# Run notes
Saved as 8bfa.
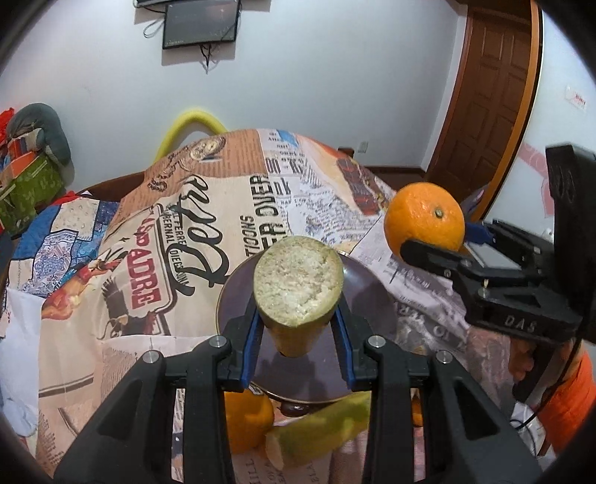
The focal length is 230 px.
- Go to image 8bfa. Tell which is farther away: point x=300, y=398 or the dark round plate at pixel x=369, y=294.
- The dark round plate at pixel x=369, y=294 is the farther one.
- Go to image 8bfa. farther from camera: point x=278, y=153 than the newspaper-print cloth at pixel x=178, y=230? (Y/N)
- Y
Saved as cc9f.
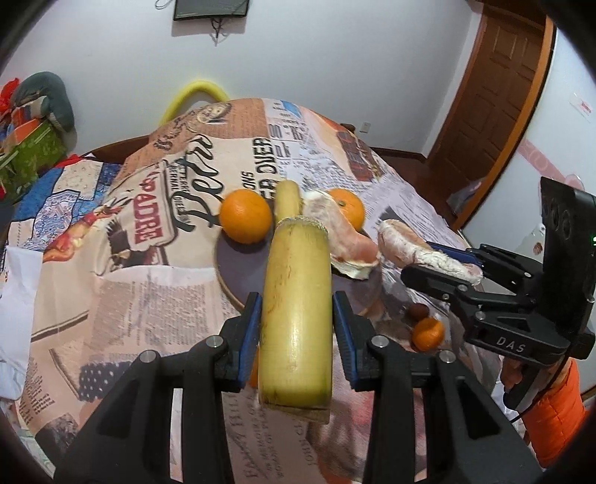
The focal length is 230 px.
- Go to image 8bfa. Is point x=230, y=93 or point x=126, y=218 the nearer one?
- Point x=126, y=218 is the nearer one.
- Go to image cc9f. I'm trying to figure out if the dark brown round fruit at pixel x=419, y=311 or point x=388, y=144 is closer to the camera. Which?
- The dark brown round fruit at pixel x=419, y=311.
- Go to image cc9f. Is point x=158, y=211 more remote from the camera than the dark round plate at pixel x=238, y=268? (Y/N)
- Y
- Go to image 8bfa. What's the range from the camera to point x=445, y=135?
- It's roughly 66.2 in from the lens.
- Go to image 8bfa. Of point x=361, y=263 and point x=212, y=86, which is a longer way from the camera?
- Point x=212, y=86 is further away.
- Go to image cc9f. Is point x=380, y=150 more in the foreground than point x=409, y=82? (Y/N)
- N
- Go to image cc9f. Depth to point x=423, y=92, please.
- Close to 58.5 in.
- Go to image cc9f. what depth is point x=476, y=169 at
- The depth is 58.3 in.
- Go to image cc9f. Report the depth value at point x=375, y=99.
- Estimated at 57.8 in.
